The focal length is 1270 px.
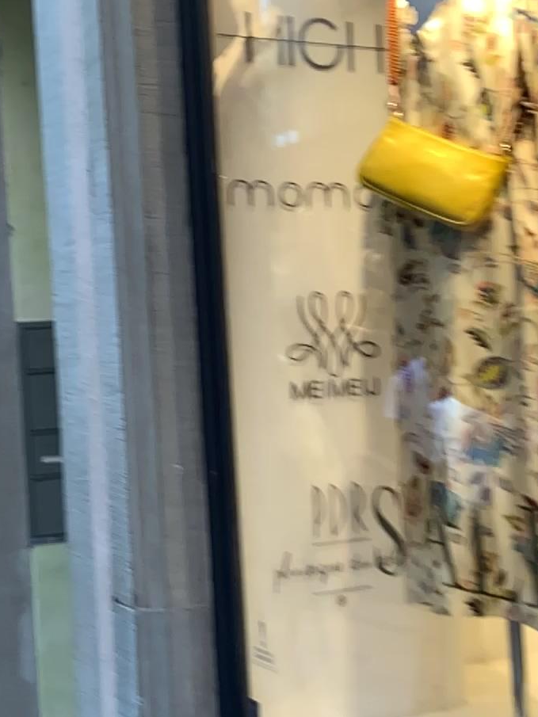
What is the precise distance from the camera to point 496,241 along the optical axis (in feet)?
7.44

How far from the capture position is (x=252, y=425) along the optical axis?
2.65m

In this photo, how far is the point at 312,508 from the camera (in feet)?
8.87

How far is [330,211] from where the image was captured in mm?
2710

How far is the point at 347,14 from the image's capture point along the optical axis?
271 centimetres

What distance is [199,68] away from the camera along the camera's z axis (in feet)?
8.45

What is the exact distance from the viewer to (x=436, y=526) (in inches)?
97.2
